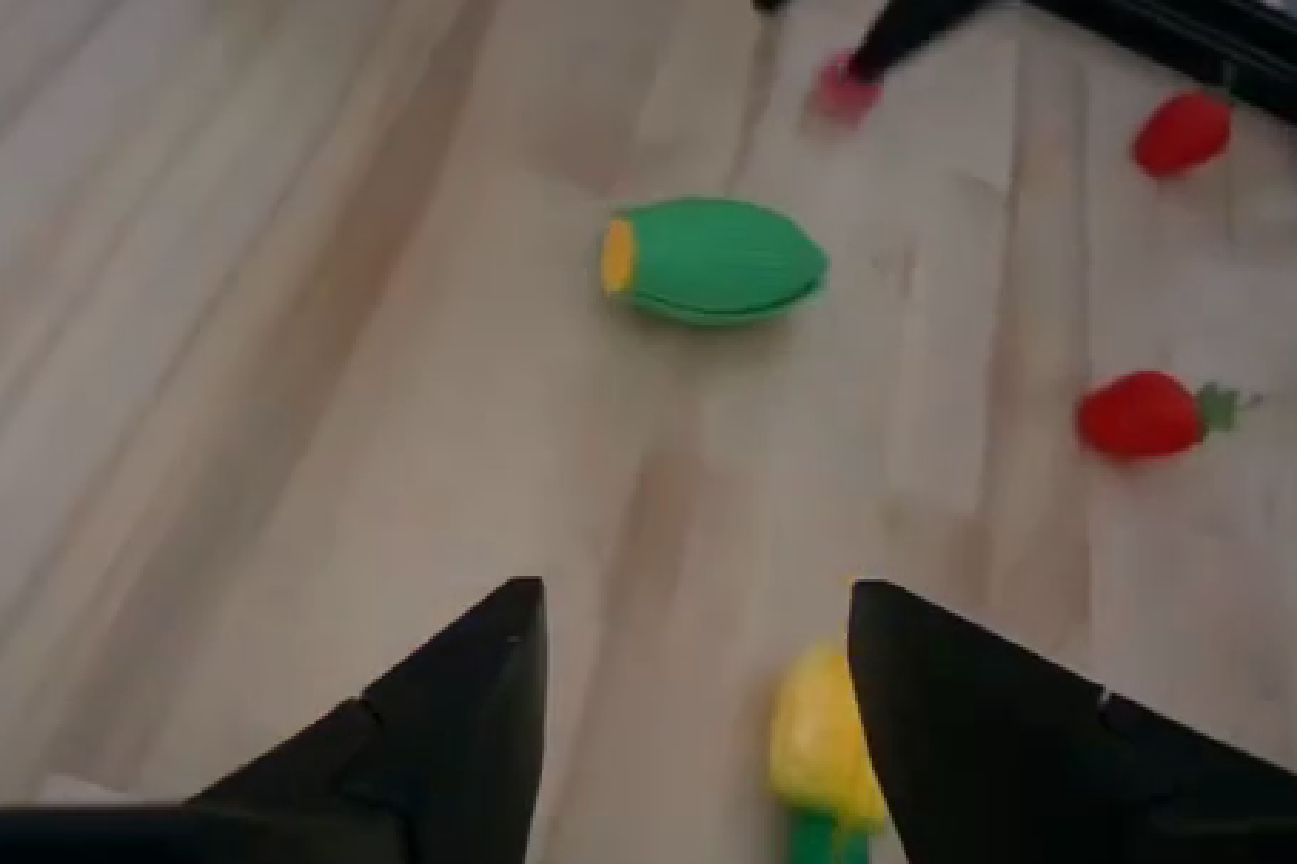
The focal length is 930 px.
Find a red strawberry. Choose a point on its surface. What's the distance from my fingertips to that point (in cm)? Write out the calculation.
Where the fingertips would meet: pixel (702, 633), depth ≈ 11.0 cm
Red strawberry: pixel (1184, 138), depth ≈ 48.8 cm
Forward = object depth − fingertip depth = 48.8 − 11.0 = 37.8 cm
Right of the fingertips ≈ 29.3 cm
Down from the fingertips ≈ -19.7 cm
Distance = √(forward² + right² + down²) = √(37.8² + 29.3² + (-19.7)²) = 51.7 cm
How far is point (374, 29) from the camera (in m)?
0.40
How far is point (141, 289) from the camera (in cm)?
31.5
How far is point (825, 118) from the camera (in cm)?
45.0
